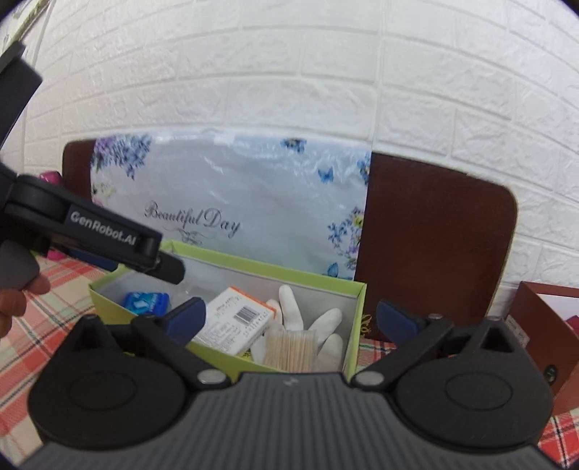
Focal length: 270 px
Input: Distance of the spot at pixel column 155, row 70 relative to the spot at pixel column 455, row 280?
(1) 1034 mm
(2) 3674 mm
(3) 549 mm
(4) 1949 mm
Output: 3
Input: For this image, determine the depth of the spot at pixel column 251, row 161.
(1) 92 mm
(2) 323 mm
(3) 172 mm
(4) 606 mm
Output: 2
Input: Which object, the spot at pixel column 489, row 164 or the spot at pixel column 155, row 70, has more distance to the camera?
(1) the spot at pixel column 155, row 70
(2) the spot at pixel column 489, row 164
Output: 1
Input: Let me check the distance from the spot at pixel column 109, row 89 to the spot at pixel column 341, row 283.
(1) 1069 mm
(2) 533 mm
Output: 2
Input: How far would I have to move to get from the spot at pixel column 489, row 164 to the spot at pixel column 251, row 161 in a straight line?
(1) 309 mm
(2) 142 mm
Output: 1
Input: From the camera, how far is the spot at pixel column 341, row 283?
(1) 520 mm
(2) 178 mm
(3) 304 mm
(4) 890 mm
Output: 3
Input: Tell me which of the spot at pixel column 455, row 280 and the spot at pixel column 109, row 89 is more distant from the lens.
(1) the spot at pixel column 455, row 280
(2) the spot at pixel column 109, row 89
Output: 2
